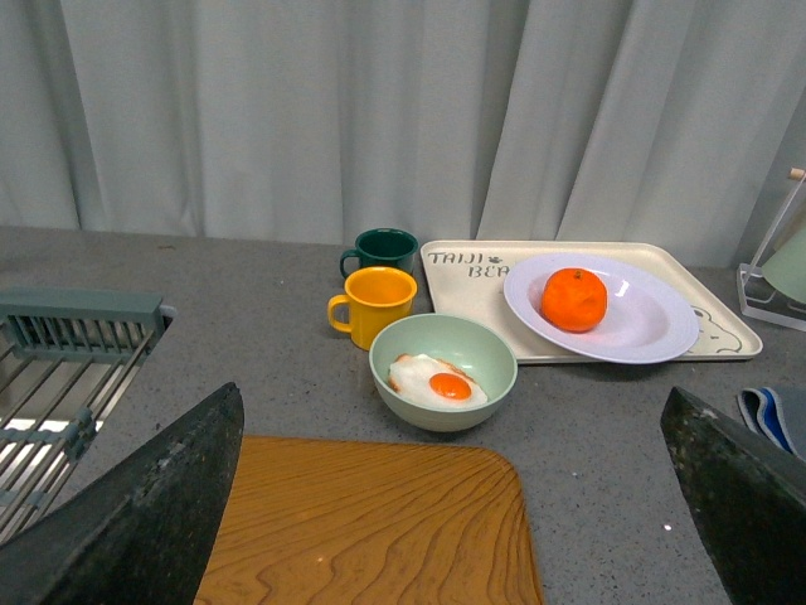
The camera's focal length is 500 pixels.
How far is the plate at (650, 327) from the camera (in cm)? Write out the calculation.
Physical size ≈ 22.4 cm
Edges: (507, 276), (696, 339)
Apparent size = sqrt((696 - 507)^2 + (339 - 276)^2) = 199 px
Depth = focal length * physical size / apparent size = 500 * 22.4 / 199 = 56.3 cm
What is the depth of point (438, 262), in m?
0.709
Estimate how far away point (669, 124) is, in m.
0.657
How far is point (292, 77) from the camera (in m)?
0.619
